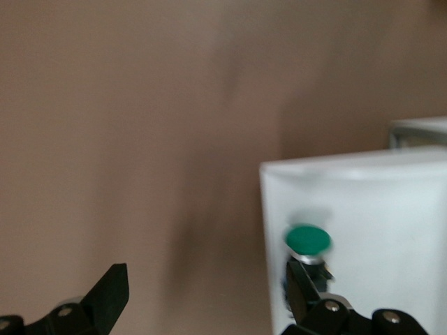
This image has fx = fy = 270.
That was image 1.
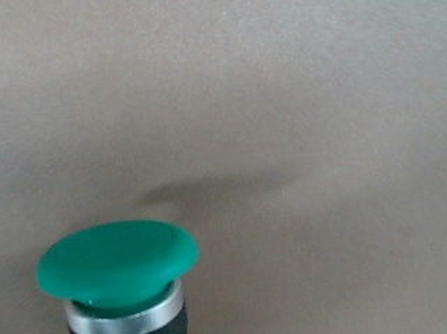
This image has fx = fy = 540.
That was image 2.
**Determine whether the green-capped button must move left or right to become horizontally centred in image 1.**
Left

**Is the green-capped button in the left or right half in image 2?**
Left

